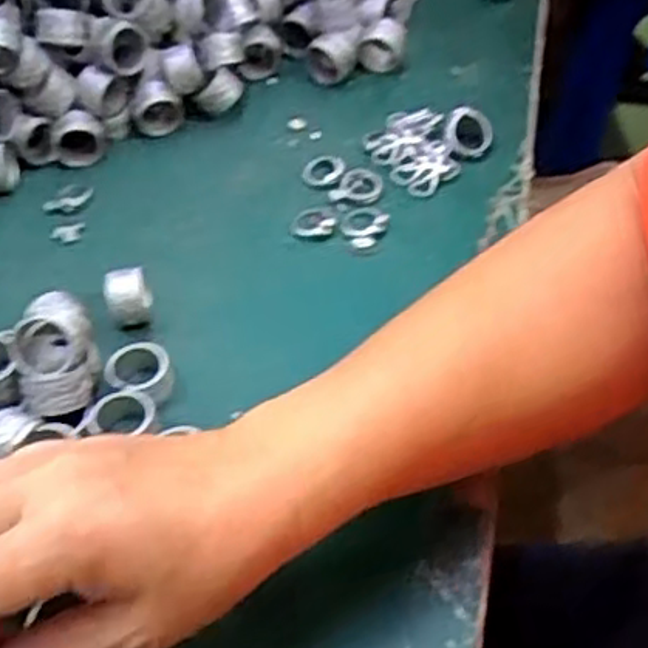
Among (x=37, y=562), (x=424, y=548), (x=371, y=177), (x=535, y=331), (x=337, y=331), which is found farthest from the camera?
(x=371, y=177)

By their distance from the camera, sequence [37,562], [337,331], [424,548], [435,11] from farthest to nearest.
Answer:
[435,11]
[337,331]
[424,548]
[37,562]

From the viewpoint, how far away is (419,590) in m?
0.364

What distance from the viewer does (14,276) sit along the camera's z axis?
20.01 inches

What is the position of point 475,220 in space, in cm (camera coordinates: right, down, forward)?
(7.9, -5.4, 49.5)

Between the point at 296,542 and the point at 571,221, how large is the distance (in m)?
0.157

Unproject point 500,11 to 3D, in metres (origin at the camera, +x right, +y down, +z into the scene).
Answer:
(0.111, -0.196, 0.609)

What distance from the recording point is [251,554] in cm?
30.5

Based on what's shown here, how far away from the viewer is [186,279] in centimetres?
48.3

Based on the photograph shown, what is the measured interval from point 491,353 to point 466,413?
0.91 inches

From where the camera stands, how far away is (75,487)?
29.1cm

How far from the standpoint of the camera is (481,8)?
0.608m

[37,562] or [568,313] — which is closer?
[37,562]

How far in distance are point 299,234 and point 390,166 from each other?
0.218ft

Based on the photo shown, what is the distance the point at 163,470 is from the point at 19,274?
0.245 m

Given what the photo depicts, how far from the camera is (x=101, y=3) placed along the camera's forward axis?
0.539 meters

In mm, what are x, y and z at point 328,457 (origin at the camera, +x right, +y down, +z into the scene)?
(2, 45, 316)

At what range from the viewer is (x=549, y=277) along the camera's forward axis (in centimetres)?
34.1

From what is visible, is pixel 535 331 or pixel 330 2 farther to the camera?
pixel 330 2

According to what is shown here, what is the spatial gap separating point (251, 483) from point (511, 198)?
258 millimetres

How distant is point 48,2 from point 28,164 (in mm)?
90

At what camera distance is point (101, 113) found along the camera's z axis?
0.552m

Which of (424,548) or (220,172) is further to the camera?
(220,172)
